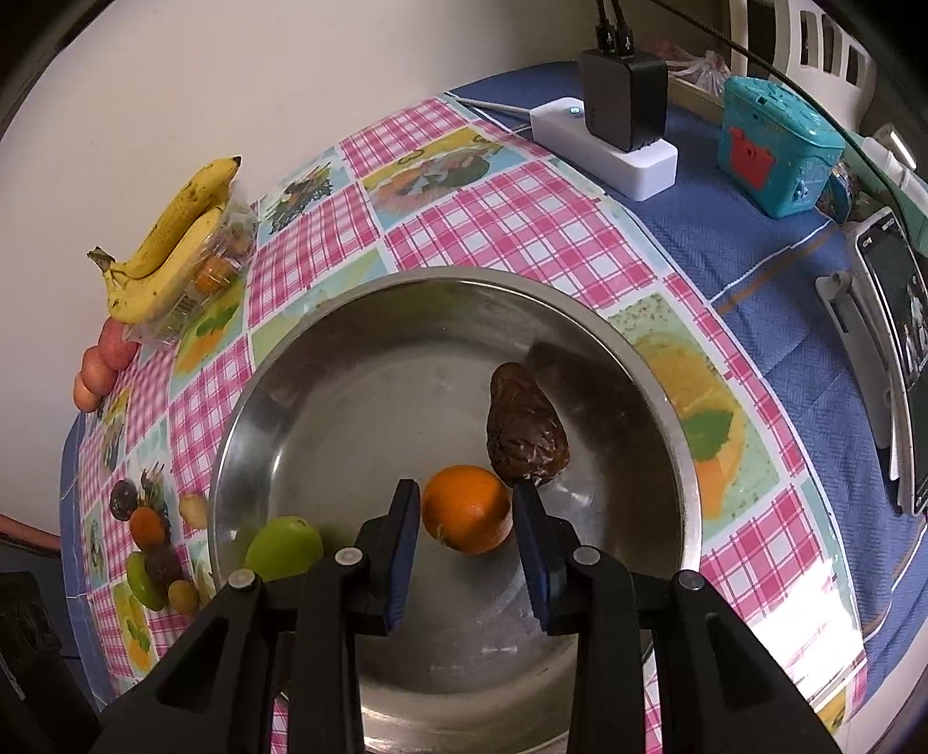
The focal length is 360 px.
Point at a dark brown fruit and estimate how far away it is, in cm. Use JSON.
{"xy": [526, 438], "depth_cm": 12.3}
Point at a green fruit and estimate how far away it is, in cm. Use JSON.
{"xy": [285, 548], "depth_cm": 13.7}
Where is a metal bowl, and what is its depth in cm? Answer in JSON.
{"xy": [375, 394], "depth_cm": 18.5}
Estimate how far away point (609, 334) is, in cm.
12.5
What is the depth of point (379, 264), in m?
0.210
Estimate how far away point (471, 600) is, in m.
0.138
